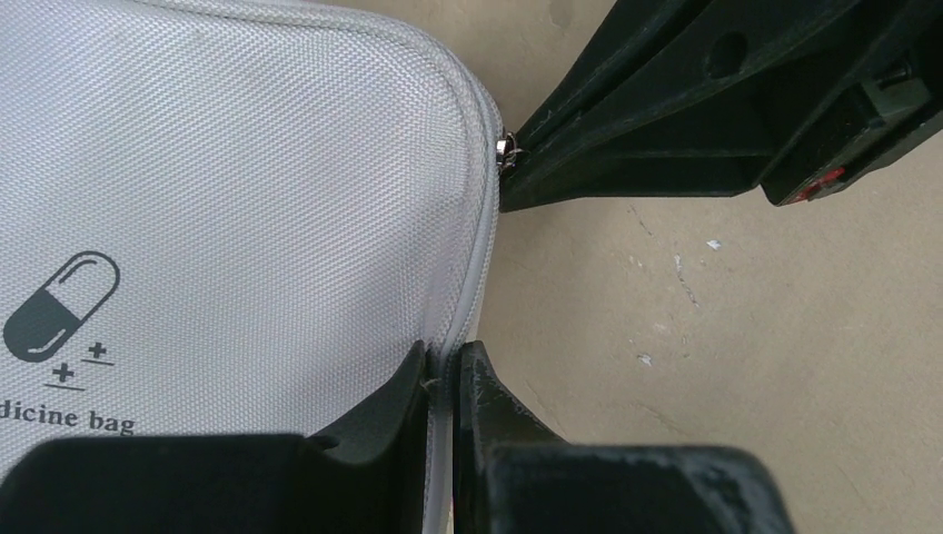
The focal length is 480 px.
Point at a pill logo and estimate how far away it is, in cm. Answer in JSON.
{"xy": [73, 294], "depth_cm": 15.4}
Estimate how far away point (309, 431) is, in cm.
15.2
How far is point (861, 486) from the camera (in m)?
0.26
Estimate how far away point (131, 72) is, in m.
0.15
